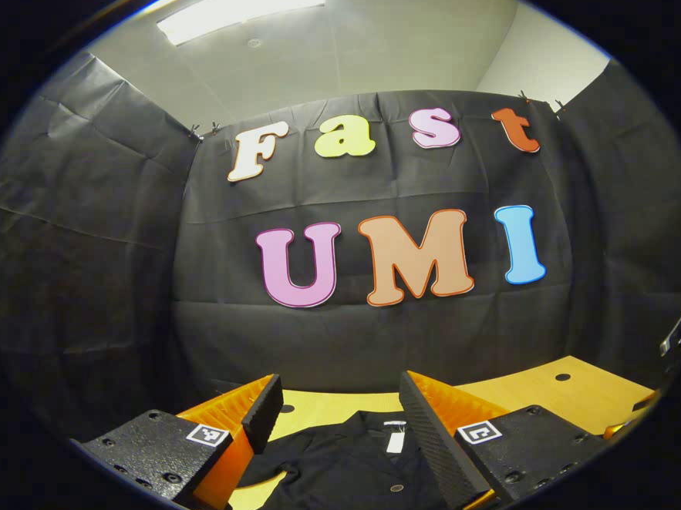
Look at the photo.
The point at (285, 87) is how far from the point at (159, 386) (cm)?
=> 229.2
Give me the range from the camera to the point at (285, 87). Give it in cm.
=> 148.8
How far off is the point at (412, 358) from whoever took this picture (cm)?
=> 65.3
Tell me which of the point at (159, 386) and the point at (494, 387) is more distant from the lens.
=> point at (159, 386)
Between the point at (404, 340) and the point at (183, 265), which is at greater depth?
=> point at (183, 265)
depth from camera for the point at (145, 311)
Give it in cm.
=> 63.9
